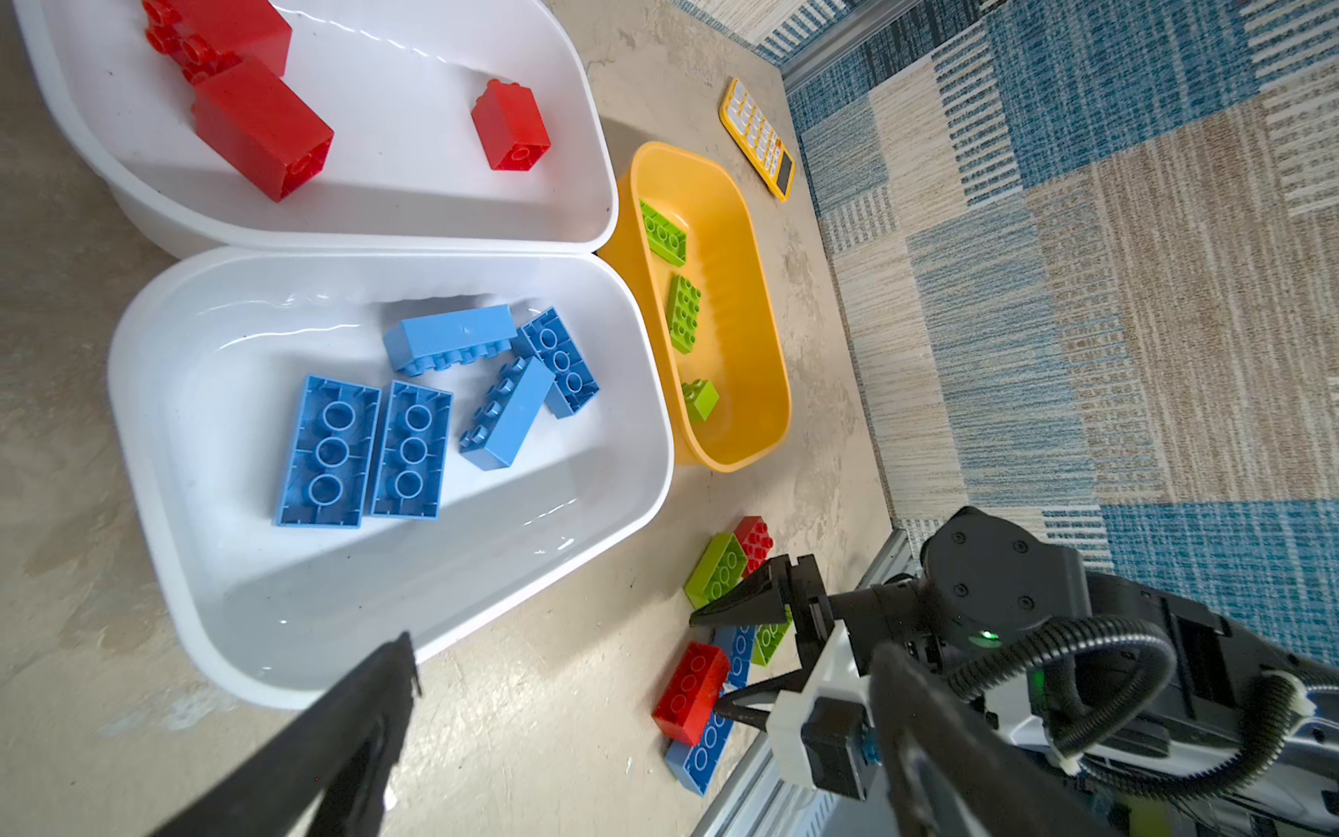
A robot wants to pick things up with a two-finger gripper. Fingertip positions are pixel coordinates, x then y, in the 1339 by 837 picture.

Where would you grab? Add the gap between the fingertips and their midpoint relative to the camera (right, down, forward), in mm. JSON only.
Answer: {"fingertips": [[260, 432], [446, 468]], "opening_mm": 84, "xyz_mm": [-141, 22, 237]}

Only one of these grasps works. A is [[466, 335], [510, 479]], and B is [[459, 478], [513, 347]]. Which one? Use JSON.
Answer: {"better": "B", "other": "blocked"}

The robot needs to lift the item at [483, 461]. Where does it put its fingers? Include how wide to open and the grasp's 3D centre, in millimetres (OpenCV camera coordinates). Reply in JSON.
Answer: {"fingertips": [[455, 390], [531, 442]], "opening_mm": 57, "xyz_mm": [-91, 7, 288]}

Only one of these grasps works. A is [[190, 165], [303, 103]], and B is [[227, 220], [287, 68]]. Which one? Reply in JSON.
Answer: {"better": "A", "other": "blocked"}

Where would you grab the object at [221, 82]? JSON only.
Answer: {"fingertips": [[185, 183], [328, 112]]}

